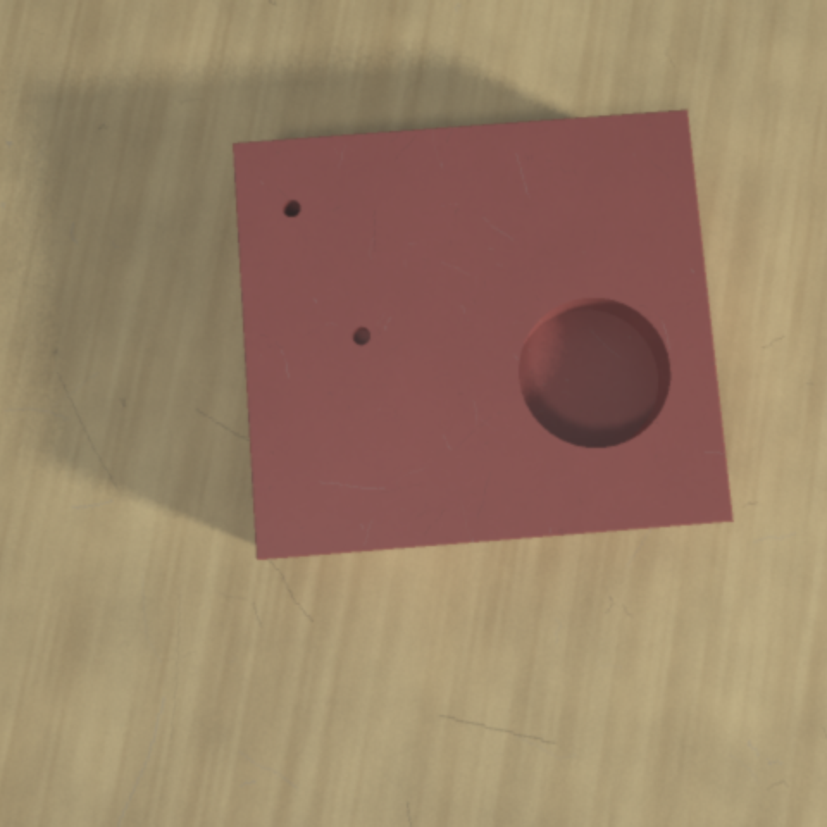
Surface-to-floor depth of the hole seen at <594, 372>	0.6 inches
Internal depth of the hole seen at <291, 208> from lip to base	0.4 inches
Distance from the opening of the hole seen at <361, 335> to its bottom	0.2 inches
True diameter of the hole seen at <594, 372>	1.6 inches
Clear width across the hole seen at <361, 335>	0.2 inches
